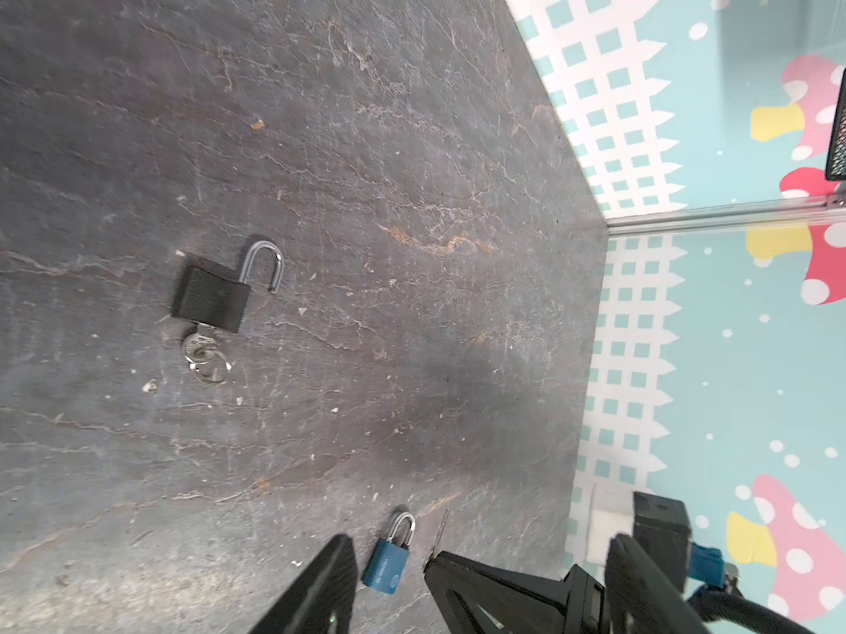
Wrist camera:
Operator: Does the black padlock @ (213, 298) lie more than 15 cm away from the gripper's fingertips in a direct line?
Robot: Yes
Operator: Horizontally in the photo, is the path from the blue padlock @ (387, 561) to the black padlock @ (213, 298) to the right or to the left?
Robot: left
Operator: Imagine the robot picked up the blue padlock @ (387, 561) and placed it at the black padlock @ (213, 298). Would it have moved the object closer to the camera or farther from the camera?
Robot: closer
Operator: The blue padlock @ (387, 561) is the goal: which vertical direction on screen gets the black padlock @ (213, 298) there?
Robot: down
